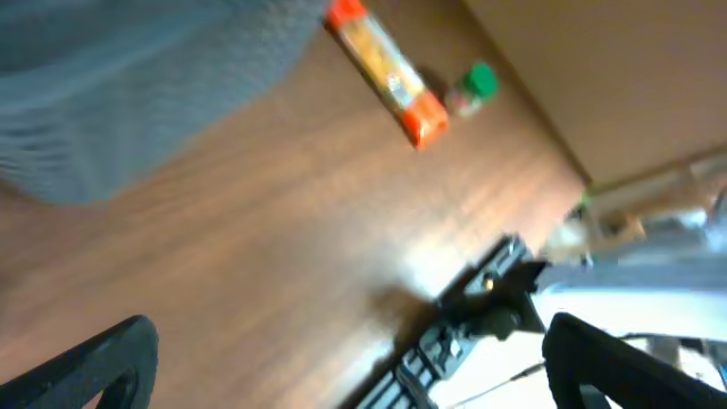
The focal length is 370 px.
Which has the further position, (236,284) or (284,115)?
(284,115)

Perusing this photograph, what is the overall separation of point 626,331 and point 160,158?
20.92 inches

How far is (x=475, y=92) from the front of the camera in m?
0.649

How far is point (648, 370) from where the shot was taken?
0.217 ft

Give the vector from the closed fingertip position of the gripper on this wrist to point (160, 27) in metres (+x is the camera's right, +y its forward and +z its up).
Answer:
(-0.124, 0.128, 0.142)

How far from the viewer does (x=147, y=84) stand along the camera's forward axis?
272 millimetres

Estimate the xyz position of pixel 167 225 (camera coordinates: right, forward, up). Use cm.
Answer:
(-22.5, 42.0, -2.3)

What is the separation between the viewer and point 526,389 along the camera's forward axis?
565mm

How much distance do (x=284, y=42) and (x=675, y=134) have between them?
2.480ft

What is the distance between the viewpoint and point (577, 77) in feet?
2.563

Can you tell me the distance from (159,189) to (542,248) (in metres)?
0.648

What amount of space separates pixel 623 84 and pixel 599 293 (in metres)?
0.573

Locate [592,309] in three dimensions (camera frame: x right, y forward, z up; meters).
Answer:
(0.227, 0.364, -0.103)

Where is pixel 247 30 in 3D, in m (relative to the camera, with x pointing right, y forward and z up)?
(-0.099, 0.309, 0.148)

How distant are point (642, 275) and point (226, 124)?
0.502m

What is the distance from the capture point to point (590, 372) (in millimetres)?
77

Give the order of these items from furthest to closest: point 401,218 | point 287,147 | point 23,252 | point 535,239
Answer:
point 535,239 → point 401,218 → point 287,147 → point 23,252

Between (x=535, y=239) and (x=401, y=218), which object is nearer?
(x=401, y=218)

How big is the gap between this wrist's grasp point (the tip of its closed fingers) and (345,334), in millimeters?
400

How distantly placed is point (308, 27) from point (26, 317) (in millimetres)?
402

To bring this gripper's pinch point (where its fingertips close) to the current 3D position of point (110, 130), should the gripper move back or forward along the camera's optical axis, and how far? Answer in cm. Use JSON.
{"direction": "forward", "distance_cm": 19.6}

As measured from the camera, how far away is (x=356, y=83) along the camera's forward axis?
62.4 centimetres

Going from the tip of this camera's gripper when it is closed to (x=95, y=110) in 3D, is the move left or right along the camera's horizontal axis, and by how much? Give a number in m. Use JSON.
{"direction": "left", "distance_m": 0.184}

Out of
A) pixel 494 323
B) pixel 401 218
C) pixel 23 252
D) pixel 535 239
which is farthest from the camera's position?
pixel 535 239

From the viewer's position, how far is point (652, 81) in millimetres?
691

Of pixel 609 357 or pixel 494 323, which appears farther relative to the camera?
pixel 494 323

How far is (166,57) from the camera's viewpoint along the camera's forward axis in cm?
25.9
